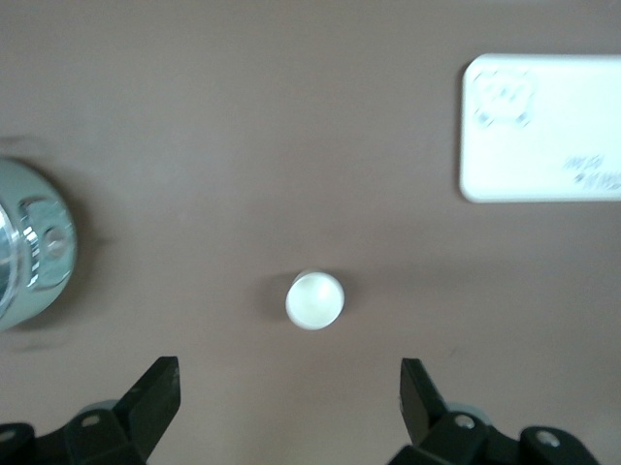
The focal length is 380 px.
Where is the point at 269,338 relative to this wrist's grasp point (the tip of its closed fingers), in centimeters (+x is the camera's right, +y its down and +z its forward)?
(-6.1, 10.3, 44.5)

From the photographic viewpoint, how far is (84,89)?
54.4cm

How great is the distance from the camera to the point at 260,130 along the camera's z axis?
569 millimetres

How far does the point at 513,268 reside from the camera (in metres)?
0.626

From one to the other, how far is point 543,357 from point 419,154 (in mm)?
417

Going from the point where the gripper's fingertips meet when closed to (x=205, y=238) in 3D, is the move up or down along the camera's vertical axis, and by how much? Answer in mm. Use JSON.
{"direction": "up", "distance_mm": 59}

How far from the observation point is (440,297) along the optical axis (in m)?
0.622

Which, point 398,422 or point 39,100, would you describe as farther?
point 398,422

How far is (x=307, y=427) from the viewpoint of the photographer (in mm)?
632

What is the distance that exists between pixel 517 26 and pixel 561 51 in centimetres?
8.2

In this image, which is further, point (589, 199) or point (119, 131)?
point (589, 199)

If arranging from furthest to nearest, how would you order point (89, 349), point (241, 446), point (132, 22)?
point (241, 446), point (89, 349), point (132, 22)

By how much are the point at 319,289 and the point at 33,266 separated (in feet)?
1.182

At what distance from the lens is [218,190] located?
1.887 feet

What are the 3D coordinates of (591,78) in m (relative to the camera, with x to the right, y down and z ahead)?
(0.443, -0.252, 0.595)

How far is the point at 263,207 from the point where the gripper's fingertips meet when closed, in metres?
0.438

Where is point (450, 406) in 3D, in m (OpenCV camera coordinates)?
(0.237, 0.294, 0.646)

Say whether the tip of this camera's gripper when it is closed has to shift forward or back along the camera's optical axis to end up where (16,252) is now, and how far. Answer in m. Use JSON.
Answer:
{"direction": "forward", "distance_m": 0.277}

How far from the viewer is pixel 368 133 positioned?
58.2 cm

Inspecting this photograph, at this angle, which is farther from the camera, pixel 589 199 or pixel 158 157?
pixel 589 199

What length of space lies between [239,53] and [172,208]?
0.253 m

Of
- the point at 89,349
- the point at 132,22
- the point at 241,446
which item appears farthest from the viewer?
the point at 241,446

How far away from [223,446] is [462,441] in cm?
63.6

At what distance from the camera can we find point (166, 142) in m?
0.561

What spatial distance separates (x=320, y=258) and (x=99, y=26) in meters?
0.468

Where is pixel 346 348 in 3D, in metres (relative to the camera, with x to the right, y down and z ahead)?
(0.055, 0.184, 0.621)

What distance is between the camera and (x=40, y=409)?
59.5 centimetres
